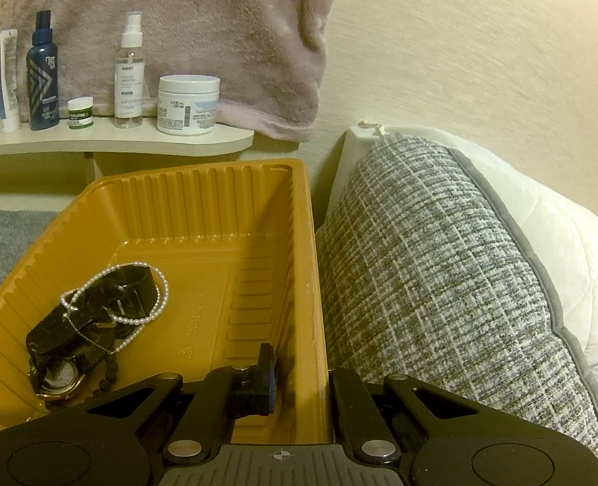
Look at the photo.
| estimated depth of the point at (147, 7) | 262 millimeters |
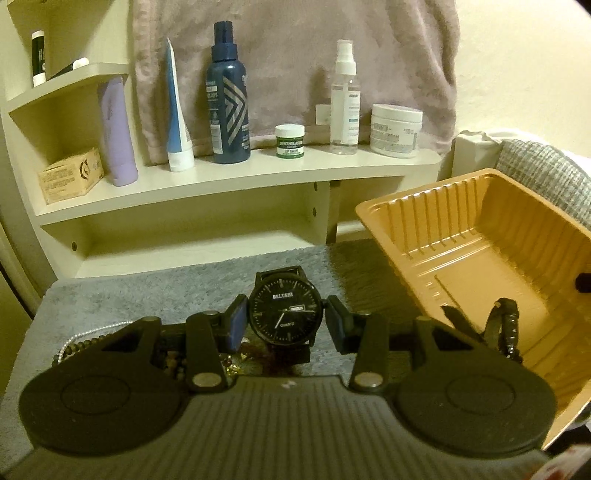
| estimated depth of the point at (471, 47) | 317 millimeters |
